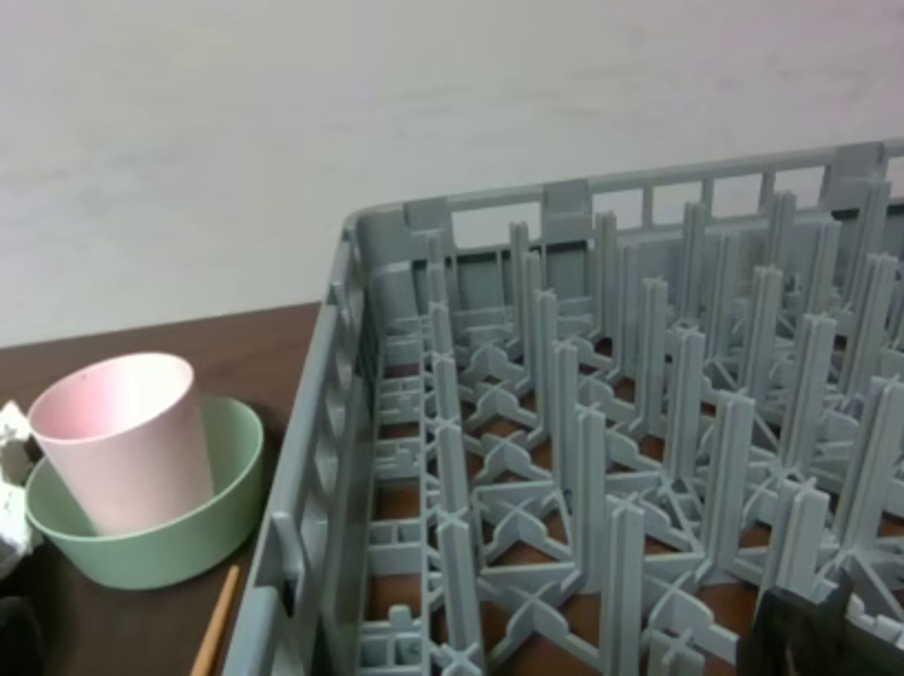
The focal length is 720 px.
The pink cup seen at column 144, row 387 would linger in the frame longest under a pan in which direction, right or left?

Left

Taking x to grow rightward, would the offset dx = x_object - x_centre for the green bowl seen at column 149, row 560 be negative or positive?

Negative

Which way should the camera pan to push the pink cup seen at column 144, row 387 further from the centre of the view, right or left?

Right

